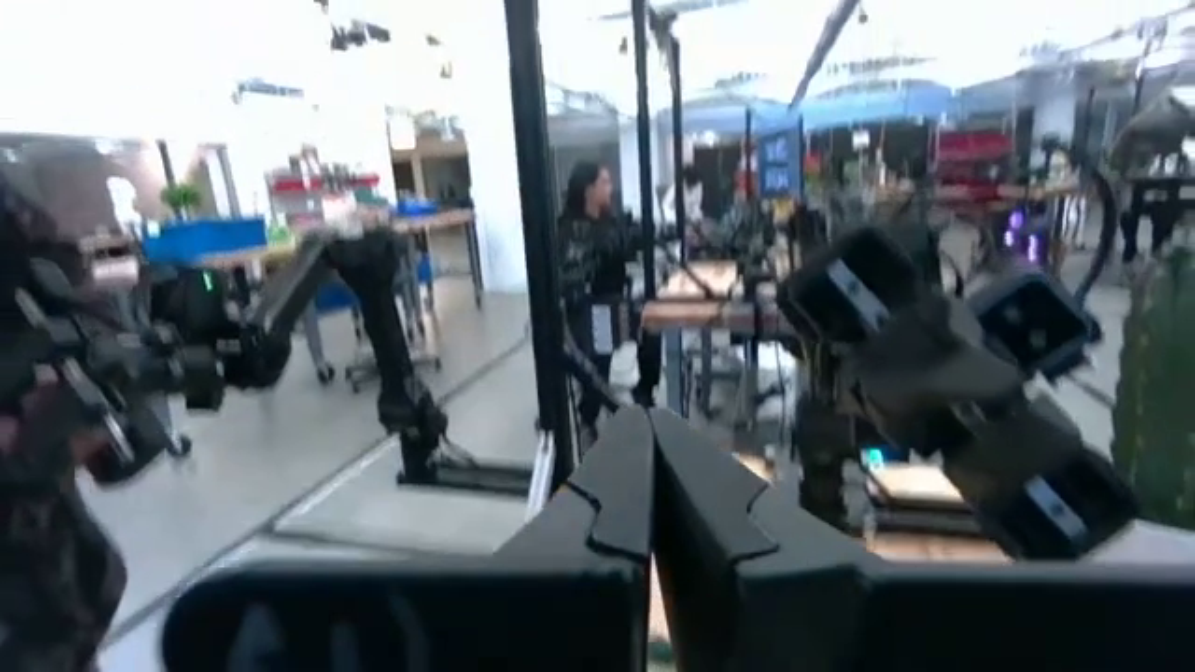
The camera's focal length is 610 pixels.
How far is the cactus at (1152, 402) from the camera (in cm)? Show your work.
Actual size ≈ 23.1 cm
Edge pixels: (1152, 258), (1152, 517)
Apparent size = 517 - 258 = 259 px
Distance = focal length * actual size / apparent size = 610 * 23.1 / 259 = 54.4 cm
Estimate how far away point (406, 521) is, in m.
2.438
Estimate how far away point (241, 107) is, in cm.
473.4
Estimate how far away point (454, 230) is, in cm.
572.4
